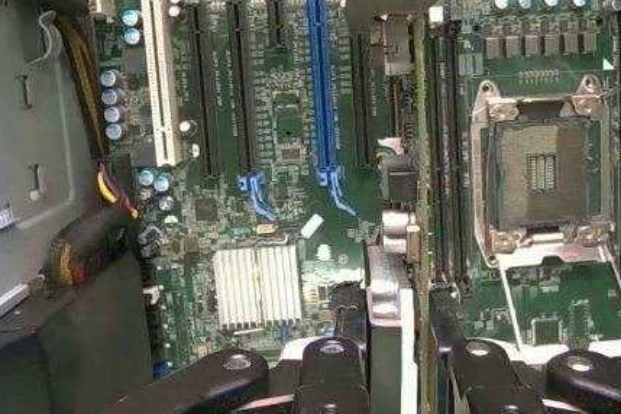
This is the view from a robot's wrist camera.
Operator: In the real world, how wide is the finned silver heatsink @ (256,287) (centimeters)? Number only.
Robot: 4.5
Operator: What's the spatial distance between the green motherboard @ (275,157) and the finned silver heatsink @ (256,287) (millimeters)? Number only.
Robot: 71
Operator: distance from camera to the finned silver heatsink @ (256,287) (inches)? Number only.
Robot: 12.0
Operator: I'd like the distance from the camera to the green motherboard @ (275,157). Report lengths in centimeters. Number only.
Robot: 30.3
